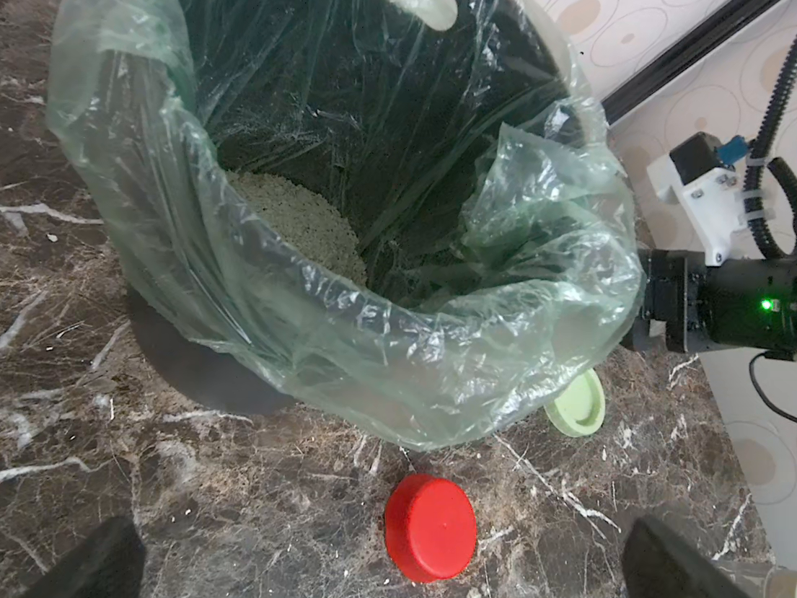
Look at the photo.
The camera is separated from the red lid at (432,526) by 14.3 inches.
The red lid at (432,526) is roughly 2.8 inches across.
